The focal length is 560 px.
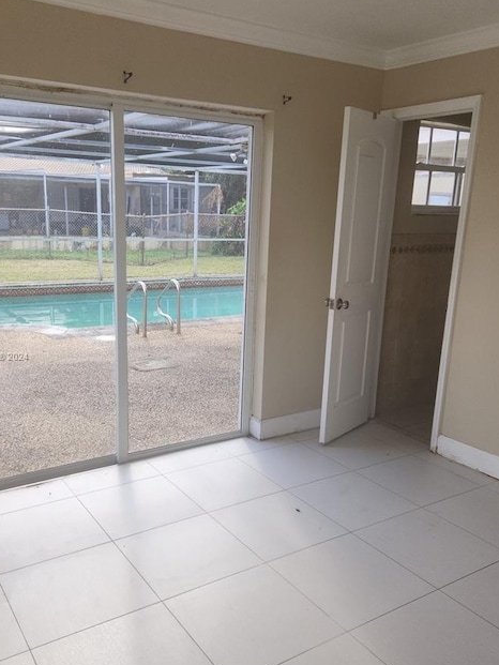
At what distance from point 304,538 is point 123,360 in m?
1.35

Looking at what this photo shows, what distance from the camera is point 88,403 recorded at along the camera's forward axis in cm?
419

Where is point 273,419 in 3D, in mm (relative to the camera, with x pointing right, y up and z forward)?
(157, -576, 3663)

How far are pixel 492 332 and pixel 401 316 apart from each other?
1.00 m

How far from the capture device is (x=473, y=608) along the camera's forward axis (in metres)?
2.10

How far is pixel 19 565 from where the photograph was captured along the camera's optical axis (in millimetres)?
2224

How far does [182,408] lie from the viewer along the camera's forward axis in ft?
13.9

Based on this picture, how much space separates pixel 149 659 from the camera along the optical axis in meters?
1.79

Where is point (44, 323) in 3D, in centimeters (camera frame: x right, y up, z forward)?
(-205, 8, 550)

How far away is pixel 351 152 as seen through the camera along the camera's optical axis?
323 cm

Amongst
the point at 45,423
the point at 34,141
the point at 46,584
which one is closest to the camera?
the point at 46,584

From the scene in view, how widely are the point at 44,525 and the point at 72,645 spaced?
2.59 feet

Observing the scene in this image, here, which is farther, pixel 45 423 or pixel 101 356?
pixel 101 356

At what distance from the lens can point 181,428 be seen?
3.88m

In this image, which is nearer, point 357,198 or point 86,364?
point 357,198

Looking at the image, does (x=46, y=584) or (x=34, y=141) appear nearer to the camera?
(x=46, y=584)

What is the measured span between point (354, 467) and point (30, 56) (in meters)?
2.68

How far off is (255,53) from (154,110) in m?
0.64

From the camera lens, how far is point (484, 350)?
319 centimetres

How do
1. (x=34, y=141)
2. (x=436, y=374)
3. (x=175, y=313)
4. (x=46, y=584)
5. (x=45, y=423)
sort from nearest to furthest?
(x=46, y=584)
(x=34, y=141)
(x=45, y=423)
(x=436, y=374)
(x=175, y=313)

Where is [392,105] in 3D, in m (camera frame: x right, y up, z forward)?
(0.89, 1.41, 3.57)

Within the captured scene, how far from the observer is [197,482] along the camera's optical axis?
301 centimetres

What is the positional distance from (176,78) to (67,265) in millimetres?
1399
